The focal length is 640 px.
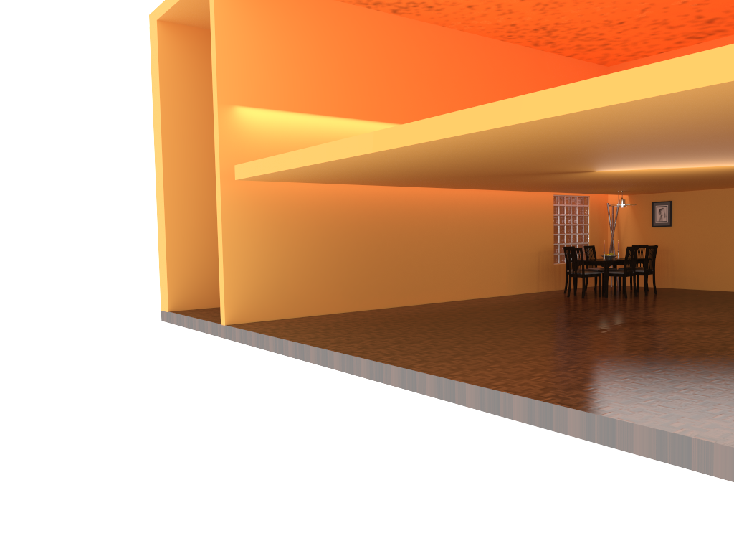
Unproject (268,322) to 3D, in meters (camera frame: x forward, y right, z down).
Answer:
(7.89, -1.22, 0.58)

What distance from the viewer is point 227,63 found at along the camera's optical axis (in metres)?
7.62

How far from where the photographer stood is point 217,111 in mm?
7575

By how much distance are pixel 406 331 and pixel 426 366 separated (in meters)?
1.84

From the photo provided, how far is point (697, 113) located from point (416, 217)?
230 inches

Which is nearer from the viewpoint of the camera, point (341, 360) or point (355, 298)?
point (341, 360)

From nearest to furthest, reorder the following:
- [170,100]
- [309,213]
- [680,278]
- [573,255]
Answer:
[309,213] → [170,100] → [573,255] → [680,278]

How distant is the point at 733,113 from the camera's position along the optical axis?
148 inches

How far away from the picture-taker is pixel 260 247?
797cm

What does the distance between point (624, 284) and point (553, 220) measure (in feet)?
6.44

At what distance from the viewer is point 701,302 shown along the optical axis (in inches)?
358

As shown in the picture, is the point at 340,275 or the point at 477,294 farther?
the point at 477,294

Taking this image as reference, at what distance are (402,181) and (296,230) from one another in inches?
59.6

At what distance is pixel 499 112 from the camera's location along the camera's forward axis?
4.07 metres

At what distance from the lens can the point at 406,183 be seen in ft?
26.9

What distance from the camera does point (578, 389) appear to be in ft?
13.7

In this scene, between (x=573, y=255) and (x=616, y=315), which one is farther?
(x=573, y=255)

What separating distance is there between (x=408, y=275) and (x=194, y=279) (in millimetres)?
3207

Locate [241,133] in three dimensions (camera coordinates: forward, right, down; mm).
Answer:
(7766, -1528, -1730)

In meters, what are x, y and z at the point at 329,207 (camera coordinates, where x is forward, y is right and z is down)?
(8.55, -0.51, -0.91)

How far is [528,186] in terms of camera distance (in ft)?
30.0

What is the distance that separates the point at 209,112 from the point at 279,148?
2169 mm

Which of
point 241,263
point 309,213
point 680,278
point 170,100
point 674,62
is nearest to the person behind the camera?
point 674,62
